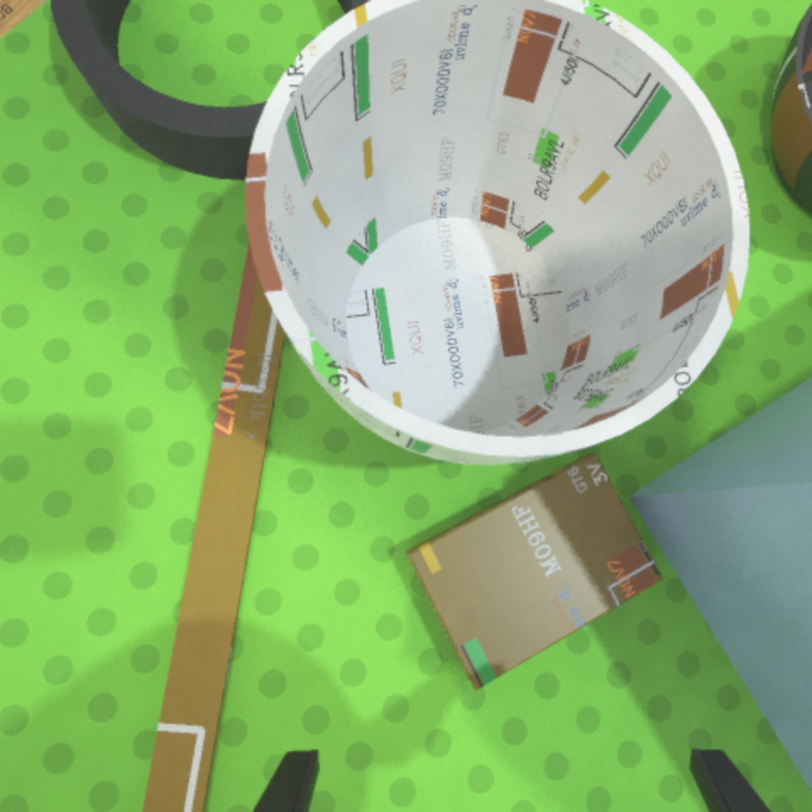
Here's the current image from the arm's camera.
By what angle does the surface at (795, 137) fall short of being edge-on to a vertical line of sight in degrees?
16°

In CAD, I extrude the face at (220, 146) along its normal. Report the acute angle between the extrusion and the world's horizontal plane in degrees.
1°

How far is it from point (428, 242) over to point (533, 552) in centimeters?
10.3 centimeters

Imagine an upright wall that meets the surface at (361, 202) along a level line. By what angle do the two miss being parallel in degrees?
12°

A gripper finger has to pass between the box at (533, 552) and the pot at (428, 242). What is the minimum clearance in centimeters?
1.3 centimeters

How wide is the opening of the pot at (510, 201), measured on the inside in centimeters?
9.3 centimeters

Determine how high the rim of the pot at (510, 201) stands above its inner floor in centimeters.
8.1 centimeters

